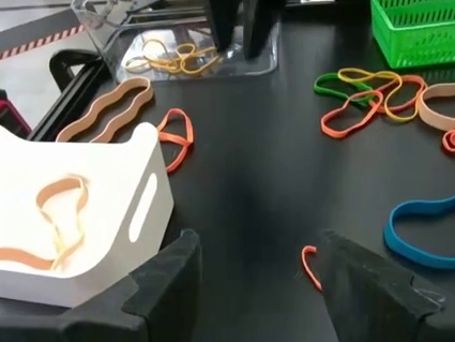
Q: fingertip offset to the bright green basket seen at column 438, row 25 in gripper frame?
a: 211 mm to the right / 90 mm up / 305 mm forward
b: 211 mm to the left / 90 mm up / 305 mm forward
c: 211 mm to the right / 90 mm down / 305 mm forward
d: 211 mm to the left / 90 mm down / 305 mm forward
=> a: 211 mm to the right / 90 mm up / 305 mm forward
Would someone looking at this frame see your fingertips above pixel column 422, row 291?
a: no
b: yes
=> b: yes
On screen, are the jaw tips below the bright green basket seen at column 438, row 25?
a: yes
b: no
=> a: yes
